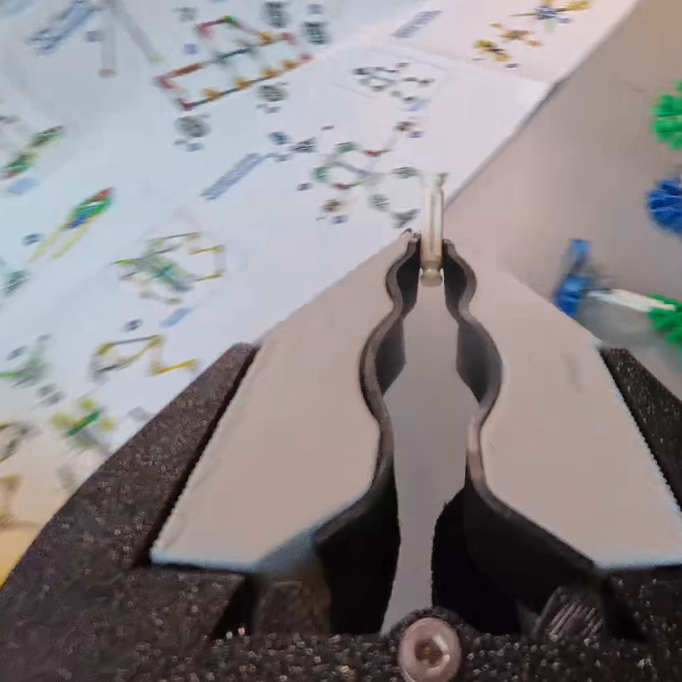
Is the white rod located at (x=431, y=211) located more distant from the camera compared to point (x=180, y=405)? Yes or no?
Yes.
Is point (x=368, y=204) located more distant from the camera compared to point (x=550, y=552)? Yes or no?
Yes.
Is point (x=629, y=526) located more distant from the camera compared to point (x=609, y=48)? Yes or no?
No.
Is point (x=569, y=458) located more distant from the camera compared to point (x=335, y=142)? Yes or no?
No.
How far does point (x=569, y=458) sit from the white rod located at (x=431, y=211) (m)? No need to be exact. Digits only.
0.09
Report the point-to-point distance between point (x=550, y=552) and point (x=368, y=204). Measure in m. No need to be exact. Digits only.
0.26
Measure the straight-line distance from point (x=335, y=142) to point (x=609, y=48). Measure in m. No need to be exact. Digits only.
0.19
